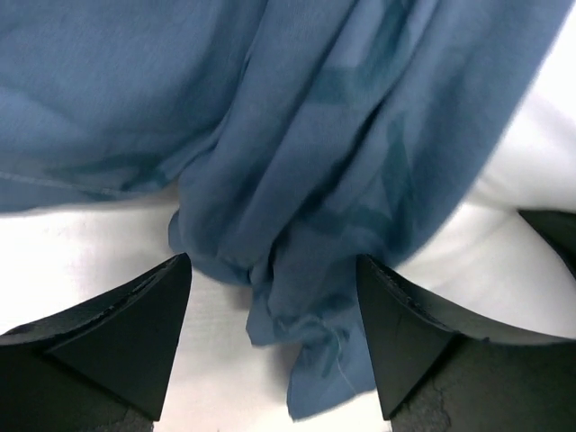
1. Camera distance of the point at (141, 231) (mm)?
approximately 224 millimetres
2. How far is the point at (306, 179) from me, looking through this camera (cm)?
approximately 12.5 centimetres
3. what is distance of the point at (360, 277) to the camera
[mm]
approximately 145 millimetres
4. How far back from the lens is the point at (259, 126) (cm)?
approximately 12.2 centimetres
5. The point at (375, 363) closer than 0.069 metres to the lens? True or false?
false
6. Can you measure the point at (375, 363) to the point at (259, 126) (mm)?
approximately 90 millimetres
